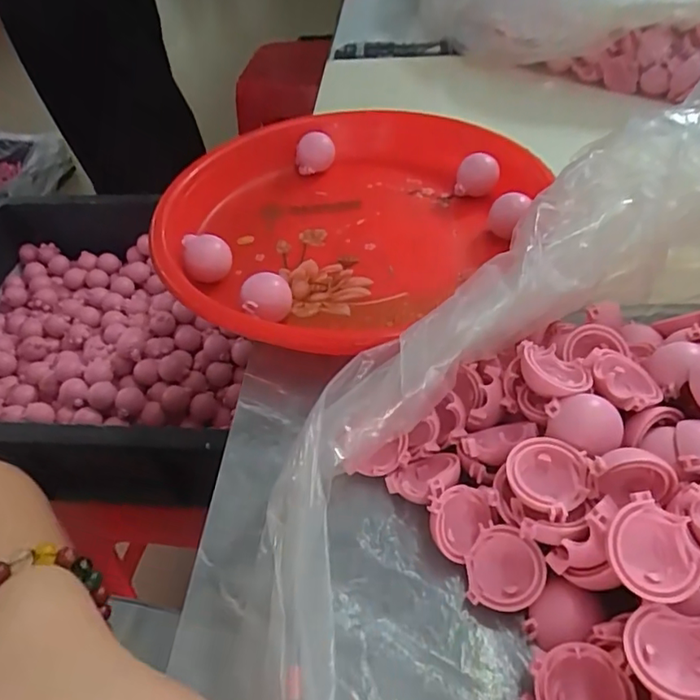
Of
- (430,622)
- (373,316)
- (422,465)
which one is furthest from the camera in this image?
(373,316)

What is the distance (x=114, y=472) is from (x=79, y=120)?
0.84 meters

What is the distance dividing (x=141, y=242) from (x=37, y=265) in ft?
0.50

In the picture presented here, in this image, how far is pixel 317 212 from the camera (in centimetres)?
40.0

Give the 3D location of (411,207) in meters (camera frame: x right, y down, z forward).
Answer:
(0.045, -0.103, 0.407)

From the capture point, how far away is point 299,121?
42.9 cm

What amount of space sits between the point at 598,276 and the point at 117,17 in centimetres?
101.4

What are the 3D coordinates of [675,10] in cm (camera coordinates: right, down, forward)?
(28.6, -29.7, 49.2)

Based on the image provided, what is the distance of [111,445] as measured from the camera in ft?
1.60

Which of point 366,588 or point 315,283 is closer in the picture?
point 366,588

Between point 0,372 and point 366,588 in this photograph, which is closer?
point 366,588

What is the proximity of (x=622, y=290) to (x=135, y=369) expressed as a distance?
0.50 metres

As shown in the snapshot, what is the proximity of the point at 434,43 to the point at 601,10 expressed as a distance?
171mm

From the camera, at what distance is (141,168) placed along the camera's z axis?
1.10 meters

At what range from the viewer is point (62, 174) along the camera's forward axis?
1836 millimetres

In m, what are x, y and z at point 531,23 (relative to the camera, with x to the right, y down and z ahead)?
(0.175, -0.315, 0.540)

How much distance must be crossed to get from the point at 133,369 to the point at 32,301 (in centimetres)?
23.7

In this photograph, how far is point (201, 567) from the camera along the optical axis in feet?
0.76

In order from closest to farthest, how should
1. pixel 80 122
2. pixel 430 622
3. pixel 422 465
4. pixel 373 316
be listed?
pixel 430 622
pixel 422 465
pixel 373 316
pixel 80 122

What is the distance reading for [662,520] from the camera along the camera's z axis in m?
0.18

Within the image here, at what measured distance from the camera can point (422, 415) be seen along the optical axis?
0.778 ft

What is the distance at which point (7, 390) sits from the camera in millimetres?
636

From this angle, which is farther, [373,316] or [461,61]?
[461,61]
